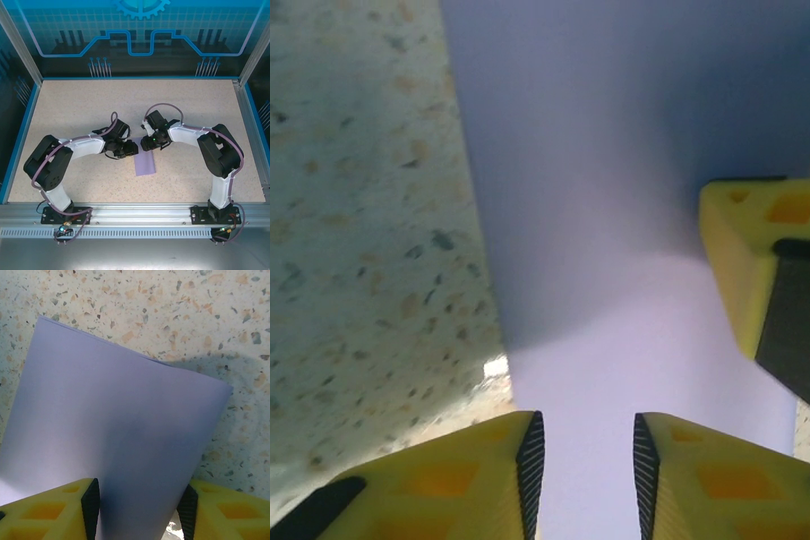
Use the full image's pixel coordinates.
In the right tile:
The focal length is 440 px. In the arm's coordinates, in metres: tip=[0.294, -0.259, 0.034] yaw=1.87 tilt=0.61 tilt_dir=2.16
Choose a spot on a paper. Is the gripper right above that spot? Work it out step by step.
Paper: pixel (605, 204)
Going straight down, the gripper lands at: (536, 382)
Offset right in the image: about 0.021 m
Offset up in the image: about 0.044 m
Image right, in the arm's axes = (cos(yaw), sin(yaw)) = (cos(1.87), sin(1.87)) = (-0.295, 0.956)
Image up, in the arm's axes = (-sin(yaw), cos(yaw)) = (-0.956, -0.295)
Move = offset right * image right + offset up * image up = 0.021 * (-0.295, 0.956) + 0.044 * (-0.956, -0.295) = (-0.048, 0.007) m
Goal = tip + move = (0.294, -0.259) + (-0.048, 0.007) = (0.246, -0.252) m
Length of the move = sqrt((-0.048)^2 + 0.007^2) = 0.049 m
Lined up (within 0.02 m)? 0.049 >= 0.02, so no
